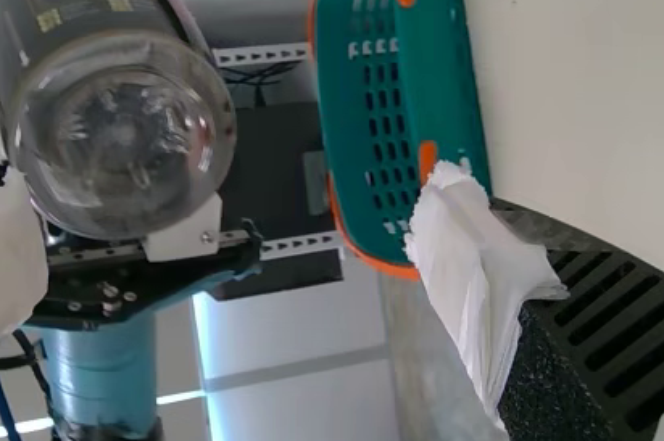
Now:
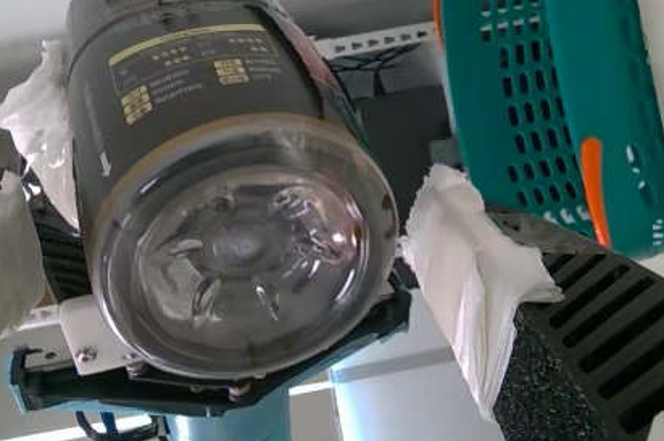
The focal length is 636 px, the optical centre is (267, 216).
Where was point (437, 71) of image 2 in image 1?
[312, 89]
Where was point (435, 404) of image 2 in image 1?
[302, 412]
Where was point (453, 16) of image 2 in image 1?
[325, 35]
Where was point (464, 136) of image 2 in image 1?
[331, 143]
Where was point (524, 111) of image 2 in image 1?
[382, 124]
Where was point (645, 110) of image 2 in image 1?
[472, 121]
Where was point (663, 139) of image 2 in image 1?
[485, 146]
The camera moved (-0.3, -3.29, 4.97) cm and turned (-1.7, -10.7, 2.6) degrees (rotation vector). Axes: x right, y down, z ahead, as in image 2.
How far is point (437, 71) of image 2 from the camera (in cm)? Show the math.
Match in image 1: (312, 89)
Lens distortion: small
Without the rotation = (312, 89) rotated by (1.7, 10.7, -2.6) degrees = (429, 60)
Disparity in y = 60 - 71 = -11 px
Pixels from centre = 60 - 216 = -156 px
Depth = (focal length × move down - pixels from centre × move ahead) / disparity = (636 × (-3.29) - (-156) × 4.97) / (-11) = (-2092.44 - (-775.32)) / (-11) = -1317.12 / (-11) = 119.7 cm
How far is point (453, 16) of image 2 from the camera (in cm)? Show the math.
Match in image 1: (325, 35)
Lens distortion: small
Without the rotation = (325, 35) rotated by (1.7, 10.7, -2.6) degrees = (440, 2)
Disparity in y = 2 - 16 = -14 px
Pixels from centre = 2 - 216 = -214 px
Depth = (focal length × move down - pixels from centre × move ahead) / disparity = (636 × (-3.29) - (-214) × 4.97) / (-14) = (-2092.44 - (-1063.58)) / (-14) = -1028.86 / (-14) = 73.5 cm
